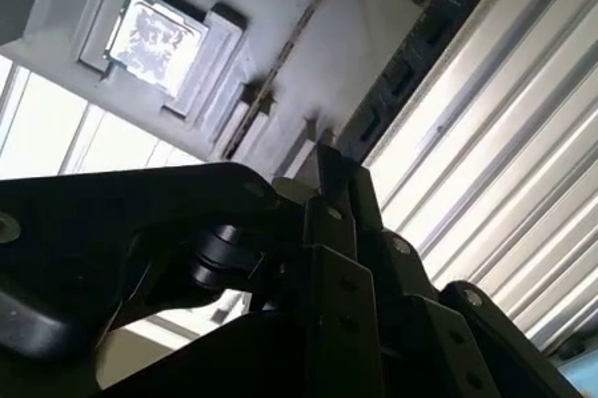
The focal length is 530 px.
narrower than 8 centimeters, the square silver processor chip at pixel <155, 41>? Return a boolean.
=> true
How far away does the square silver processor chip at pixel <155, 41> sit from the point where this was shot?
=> 236 millimeters
